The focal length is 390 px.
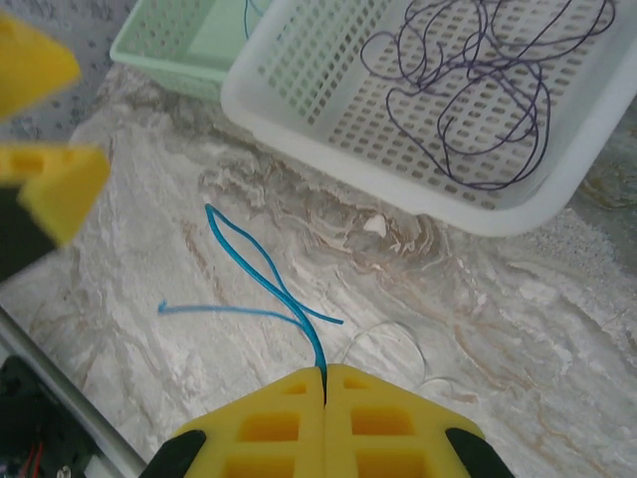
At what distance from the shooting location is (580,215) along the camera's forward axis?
274 mm

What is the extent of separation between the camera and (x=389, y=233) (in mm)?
331

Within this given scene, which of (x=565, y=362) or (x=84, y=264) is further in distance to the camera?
(x=84, y=264)

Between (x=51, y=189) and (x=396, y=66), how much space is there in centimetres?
32.3

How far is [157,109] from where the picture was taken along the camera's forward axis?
0.52m

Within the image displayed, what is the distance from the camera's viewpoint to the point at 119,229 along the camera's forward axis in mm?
480

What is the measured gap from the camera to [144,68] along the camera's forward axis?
1.417 feet

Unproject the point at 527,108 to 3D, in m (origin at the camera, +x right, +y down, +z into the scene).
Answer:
(0.164, -0.104, 0.306)

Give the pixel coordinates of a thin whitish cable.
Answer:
[421,358]

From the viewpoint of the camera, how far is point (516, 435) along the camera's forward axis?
0.25 meters

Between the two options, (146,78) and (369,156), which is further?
(146,78)

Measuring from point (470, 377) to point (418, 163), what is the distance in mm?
174

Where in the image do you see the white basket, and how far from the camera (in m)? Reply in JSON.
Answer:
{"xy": [299, 110], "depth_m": 0.362}

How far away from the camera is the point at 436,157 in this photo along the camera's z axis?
1.071 feet

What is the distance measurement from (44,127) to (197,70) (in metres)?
0.41

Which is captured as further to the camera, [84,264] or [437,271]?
[84,264]

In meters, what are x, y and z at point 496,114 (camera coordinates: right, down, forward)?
(0.144, -0.103, 0.316)

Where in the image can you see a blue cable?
(258, 277)

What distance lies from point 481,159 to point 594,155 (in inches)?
4.95

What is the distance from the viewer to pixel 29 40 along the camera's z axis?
0.604 ft
